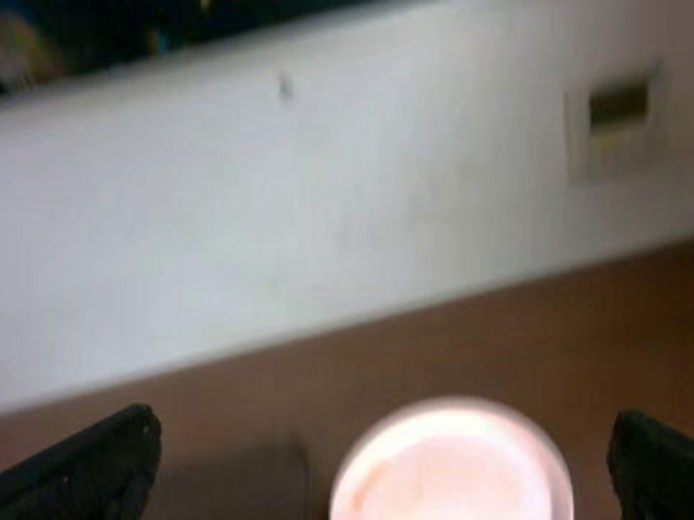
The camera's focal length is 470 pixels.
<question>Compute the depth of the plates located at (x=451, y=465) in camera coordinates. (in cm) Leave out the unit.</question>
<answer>42.2</answer>
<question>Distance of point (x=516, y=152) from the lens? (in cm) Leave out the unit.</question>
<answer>60.9</answer>
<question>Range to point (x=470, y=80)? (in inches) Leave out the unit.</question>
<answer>22.6</answer>
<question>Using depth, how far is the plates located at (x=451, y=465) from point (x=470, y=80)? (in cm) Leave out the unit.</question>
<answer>44.4</answer>
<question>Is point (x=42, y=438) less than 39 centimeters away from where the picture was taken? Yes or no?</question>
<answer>no</answer>
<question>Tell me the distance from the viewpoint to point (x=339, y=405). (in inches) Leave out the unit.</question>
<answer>21.4</answer>
